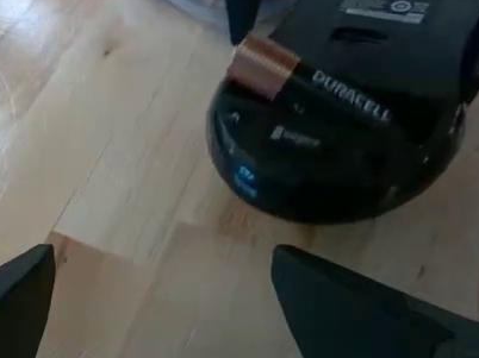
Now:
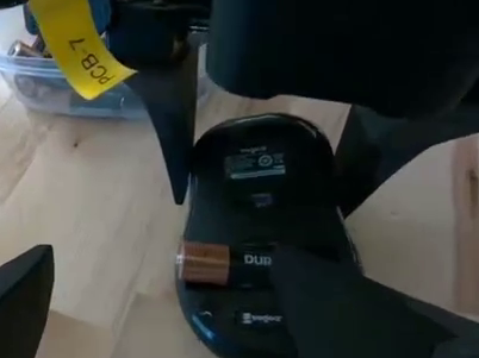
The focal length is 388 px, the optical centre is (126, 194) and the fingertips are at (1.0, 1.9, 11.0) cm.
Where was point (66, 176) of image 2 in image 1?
[94, 87]
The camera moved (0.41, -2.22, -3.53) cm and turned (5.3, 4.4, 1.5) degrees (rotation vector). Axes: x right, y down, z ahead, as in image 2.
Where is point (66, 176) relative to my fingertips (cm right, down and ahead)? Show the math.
Match in image 1: (94, 87)
Lens distortion: small
Corrected for the turn = (94, 87) rotated by (-5.3, -4.4, -1.5) degrees = (62, 125)
Disparity in y = 125 - 176 = -51 px
Pixels from centre = 125 - 194 = -69 px
Depth = (focal length * move down - pixels from centre * move ahead) / disparity = (388 * (-2.22) - (-69) * (-3.53)) / (-51) = (-861.36 - 243.57) / (-51) = -1104.93 / (-51) = 21.7 cm
Right of the camera = (x - centre x) * depth / focal length = (66 - 126) * 21.7 / 388 = -3.4 cm
Down from the camera = (y - centre y) * depth / focal length = (176 - 194) * 21.7 / 388 = -1.0 cm
From the fingertips = (right, down, depth) - fingertips = (-3.4, -1.0, 21.7) - (1.0, 1.9, 11.0) = (-4.4, -2.9, 10.7) cm
Between the fingers? no
